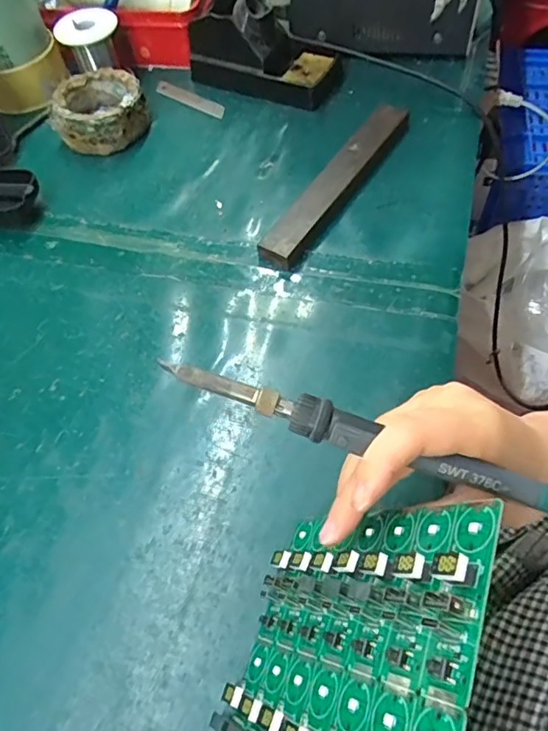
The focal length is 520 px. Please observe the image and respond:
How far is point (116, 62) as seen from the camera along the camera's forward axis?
553 mm

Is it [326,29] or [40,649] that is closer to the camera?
[40,649]

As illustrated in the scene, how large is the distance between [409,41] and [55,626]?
0.592m

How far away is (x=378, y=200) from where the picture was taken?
0.455 meters

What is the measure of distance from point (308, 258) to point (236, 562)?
0.778 ft

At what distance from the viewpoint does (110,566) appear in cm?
31.0

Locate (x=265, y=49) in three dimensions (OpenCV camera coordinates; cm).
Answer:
(-0.8, -31.1, 51.2)

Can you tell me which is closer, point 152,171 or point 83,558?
point 83,558

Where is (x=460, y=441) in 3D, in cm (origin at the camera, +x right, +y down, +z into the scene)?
(7.7, 3.2, 21.6)

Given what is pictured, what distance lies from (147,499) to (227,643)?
0.098m

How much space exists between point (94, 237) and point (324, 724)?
398 millimetres

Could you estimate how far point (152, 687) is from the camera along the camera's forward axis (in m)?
0.277

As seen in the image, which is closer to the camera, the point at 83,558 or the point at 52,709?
the point at 52,709

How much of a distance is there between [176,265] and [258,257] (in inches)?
2.73

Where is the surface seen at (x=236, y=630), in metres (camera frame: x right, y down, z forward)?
(-0.021, 0.146, 0.288)

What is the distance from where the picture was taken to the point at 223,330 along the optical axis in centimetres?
39.4

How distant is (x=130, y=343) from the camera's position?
39.3 centimetres

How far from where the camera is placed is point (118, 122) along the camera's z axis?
0.494 m

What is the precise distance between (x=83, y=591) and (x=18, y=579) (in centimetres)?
4.3

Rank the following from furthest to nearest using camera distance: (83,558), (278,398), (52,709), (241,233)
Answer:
(241,233) → (83,558) → (52,709) → (278,398)

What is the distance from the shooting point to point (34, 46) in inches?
20.55

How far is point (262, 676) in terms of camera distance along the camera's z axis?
26.0cm

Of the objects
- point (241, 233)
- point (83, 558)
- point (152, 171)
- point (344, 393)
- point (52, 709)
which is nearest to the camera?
point (52, 709)
